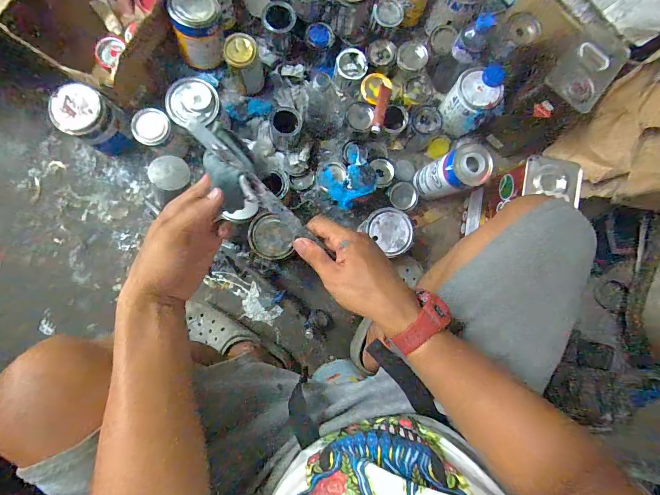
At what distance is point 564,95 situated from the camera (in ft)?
2.075

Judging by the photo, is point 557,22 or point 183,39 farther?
point 183,39

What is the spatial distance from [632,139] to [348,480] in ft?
2.550

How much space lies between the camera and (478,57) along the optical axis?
72.3cm

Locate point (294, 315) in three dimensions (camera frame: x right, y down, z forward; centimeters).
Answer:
(-8.2, 15.9, 77.9)

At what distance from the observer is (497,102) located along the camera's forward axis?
72.3 cm

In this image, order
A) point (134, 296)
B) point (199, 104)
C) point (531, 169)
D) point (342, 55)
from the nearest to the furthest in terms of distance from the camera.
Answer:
point (134, 296) < point (531, 169) < point (199, 104) < point (342, 55)

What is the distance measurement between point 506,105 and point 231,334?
0.768m

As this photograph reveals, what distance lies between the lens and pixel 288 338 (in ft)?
2.561

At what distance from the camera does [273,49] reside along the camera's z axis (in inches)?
29.94

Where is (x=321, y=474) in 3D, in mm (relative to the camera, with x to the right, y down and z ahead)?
(-8, 229, 337)

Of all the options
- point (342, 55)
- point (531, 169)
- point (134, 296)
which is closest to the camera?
point (134, 296)

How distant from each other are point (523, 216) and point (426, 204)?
43.7 centimetres

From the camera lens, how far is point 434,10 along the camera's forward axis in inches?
30.42

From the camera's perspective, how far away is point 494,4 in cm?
80.9

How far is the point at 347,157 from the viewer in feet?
2.510

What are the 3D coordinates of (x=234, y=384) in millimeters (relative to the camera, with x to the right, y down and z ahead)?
(-119, 172, 417)

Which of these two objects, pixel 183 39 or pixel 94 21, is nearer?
pixel 183 39

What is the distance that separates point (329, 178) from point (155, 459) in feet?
1.900

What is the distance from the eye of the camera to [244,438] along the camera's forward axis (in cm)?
39.2

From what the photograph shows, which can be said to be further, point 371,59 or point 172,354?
point 371,59

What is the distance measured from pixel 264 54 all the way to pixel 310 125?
187 millimetres

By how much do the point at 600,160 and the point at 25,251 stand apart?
1.247 meters
